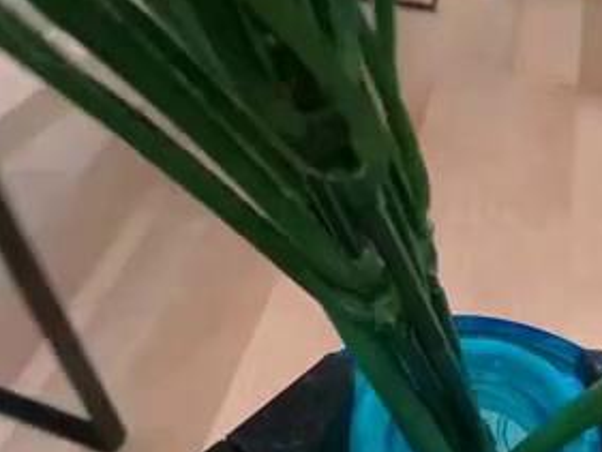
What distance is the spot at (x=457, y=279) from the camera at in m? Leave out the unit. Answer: 0.338
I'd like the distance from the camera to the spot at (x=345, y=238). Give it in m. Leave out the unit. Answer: 0.079
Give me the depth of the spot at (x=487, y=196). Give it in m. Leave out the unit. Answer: 0.382
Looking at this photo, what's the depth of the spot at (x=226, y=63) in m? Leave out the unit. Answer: 0.068
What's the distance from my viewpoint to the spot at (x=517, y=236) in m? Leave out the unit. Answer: 0.355
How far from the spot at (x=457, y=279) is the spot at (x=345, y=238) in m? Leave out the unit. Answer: 0.270
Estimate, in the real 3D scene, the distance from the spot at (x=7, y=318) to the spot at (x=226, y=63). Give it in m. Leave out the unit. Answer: 0.321
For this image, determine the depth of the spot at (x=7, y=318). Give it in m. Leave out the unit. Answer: 0.353
